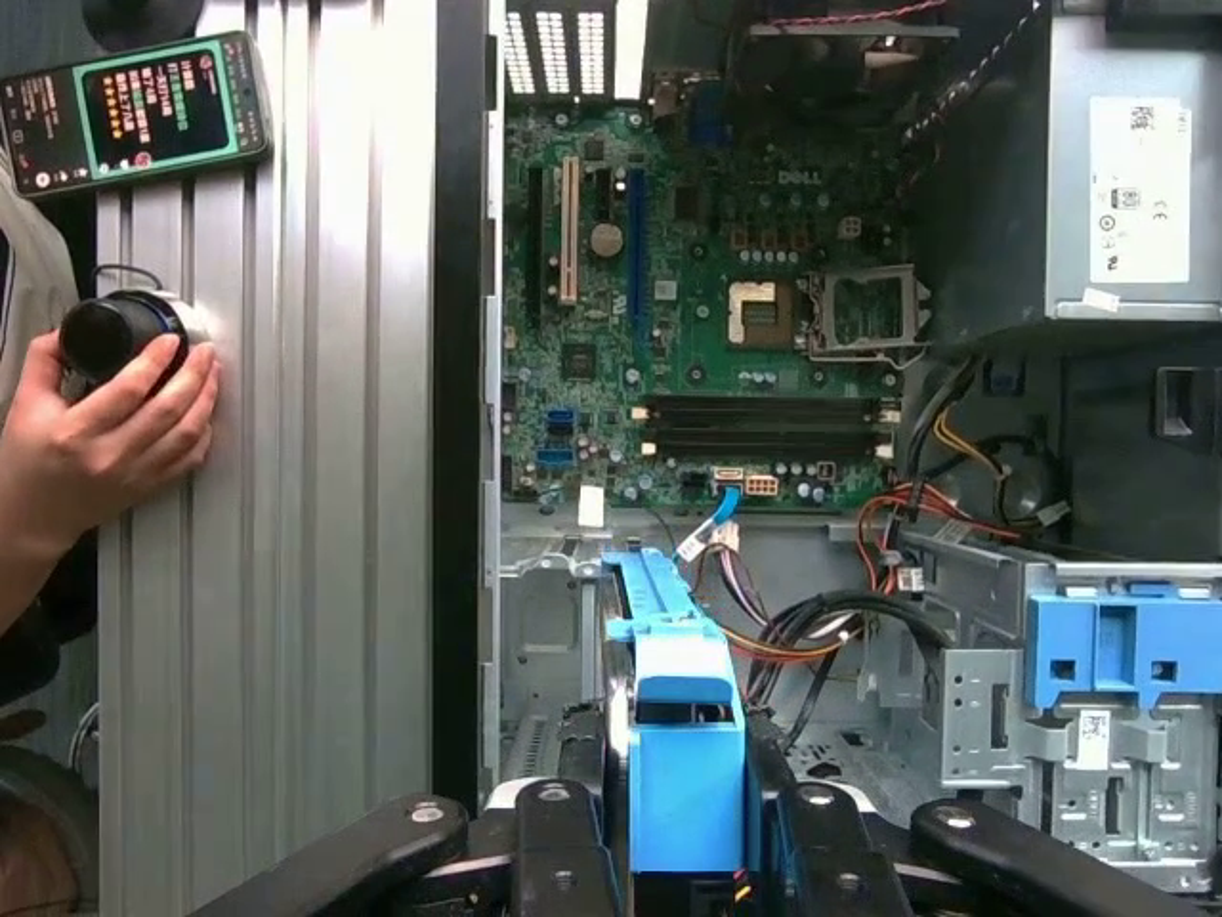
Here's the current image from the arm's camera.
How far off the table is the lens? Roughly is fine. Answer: The camera is at 0.48m.
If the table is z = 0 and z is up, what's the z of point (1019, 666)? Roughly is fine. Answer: Its height is 0.16m.
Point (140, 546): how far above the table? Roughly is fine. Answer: It's 0.00m up.
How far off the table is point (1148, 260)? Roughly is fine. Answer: It's 0.15m up.
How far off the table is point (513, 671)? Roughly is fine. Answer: It's 0.00m up.
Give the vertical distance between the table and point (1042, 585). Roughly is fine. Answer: Its height is 0.15m.
